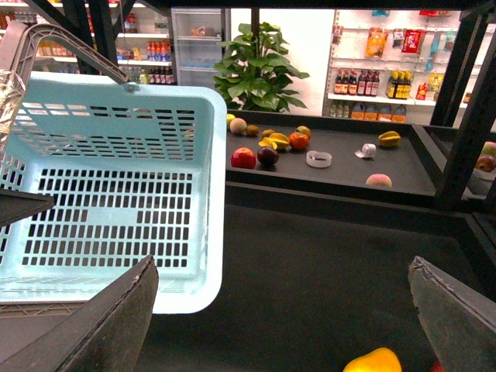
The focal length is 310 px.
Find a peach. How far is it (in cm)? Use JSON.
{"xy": [379, 180], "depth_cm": 99.3}
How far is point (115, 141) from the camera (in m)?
0.484
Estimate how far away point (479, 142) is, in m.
0.725
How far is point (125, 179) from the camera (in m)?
0.539
